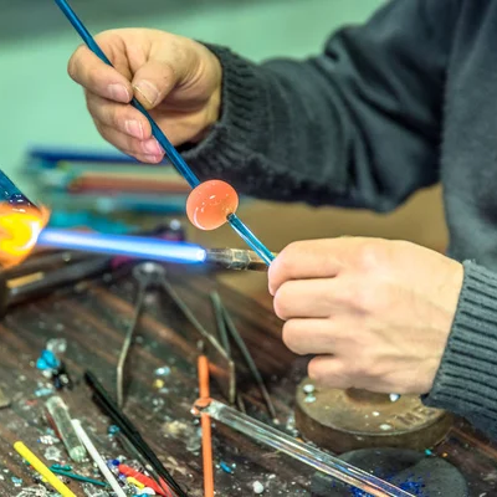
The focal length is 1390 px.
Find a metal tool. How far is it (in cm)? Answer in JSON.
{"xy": [20, 286], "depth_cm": 96.5}
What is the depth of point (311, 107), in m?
1.006
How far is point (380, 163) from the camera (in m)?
1.058
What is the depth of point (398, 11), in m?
1.038
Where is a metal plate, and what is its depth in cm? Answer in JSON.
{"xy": [367, 420], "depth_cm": 82.4}
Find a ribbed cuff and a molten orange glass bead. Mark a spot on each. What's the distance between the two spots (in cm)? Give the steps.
Ribbed cuff: at (493, 351), depth ≈ 75.6 cm
Molten orange glass bead: at (211, 204), depth ≈ 77.4 cm
Gap in the image plane ≈ 17.3 cm
Depth gap = 77.4 - 75.6 = 1.8 cm
Total distance = √(gap in the image plane² + depth gap²) = √(17.3² + 1.8²) = 17.4 cm
